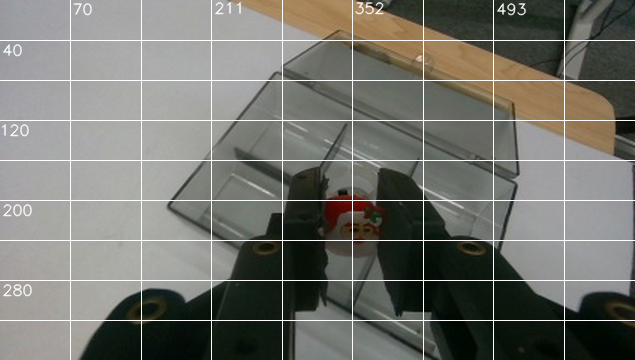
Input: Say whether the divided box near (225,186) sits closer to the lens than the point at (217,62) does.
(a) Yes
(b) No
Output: a
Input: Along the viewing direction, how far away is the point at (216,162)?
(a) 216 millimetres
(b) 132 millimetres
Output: a
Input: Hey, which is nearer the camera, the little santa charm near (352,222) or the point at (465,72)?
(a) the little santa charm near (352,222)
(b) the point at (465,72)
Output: a
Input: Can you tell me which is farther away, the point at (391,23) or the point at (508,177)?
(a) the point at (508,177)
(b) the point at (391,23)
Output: b
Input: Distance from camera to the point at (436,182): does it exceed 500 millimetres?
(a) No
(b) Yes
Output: a
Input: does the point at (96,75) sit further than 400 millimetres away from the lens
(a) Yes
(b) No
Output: b
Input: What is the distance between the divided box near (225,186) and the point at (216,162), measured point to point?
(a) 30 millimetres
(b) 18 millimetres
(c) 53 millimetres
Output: a
